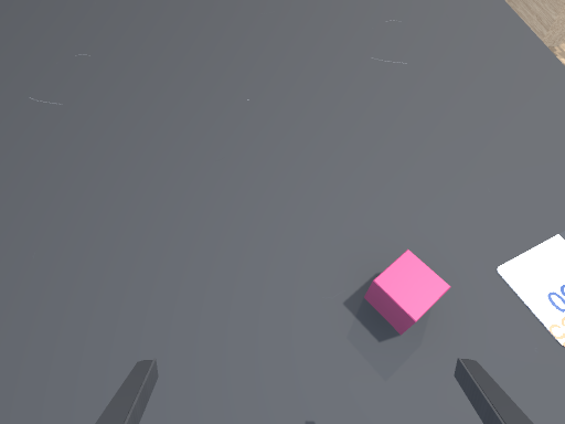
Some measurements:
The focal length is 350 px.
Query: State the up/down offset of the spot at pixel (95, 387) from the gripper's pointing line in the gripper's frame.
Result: down: 7.2 cm
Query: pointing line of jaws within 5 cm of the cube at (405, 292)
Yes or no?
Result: no
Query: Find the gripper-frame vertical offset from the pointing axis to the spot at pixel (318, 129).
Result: up: 5.1 cm
